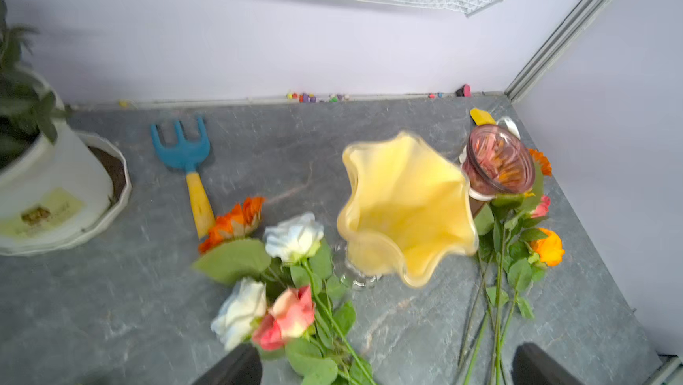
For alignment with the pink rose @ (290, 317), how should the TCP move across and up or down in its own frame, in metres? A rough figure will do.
The in-plane displacement from the gripper axis to the pink rose @ (290, 317) amounts to 0.11 m left and 0.17 m down.
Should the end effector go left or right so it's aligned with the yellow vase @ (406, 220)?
Right, no doubt.
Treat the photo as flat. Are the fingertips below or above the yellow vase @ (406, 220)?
In the photo, the fingertips are below the yellow vase @ (406, 220).
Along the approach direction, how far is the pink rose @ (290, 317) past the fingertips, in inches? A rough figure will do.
Approx. 7 in.
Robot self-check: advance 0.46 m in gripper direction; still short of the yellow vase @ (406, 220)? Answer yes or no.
No
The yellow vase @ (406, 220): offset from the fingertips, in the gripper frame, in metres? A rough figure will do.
It's 0.03 m right, 0.08 m down and 0.23 m forward.
